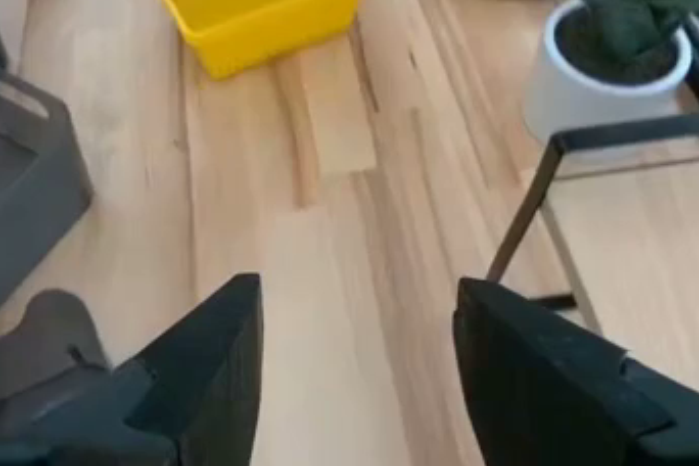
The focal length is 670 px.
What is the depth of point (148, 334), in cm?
41.4
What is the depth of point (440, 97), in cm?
51.8
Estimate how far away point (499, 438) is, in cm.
8.9
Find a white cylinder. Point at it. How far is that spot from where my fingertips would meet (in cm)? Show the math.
Where the fingertips would meet: at (367, 299), depth ~ 10.9 cm
White cylinder: at (575, 101), depth ~ 43.8 cm
Forward = object depth - fingertip depth = 43.8 - 10.9 = 32.9 cm
Right of the fingertips ~ 16.9 cm
Down from the fingertips ~ -7.4 cm
Straight-line distance = sqrt(forward**2 + right**2 + down**2) = sqrt(32.9**2 + 16.9**2 + (-7.4)**2) = 37.7 cm
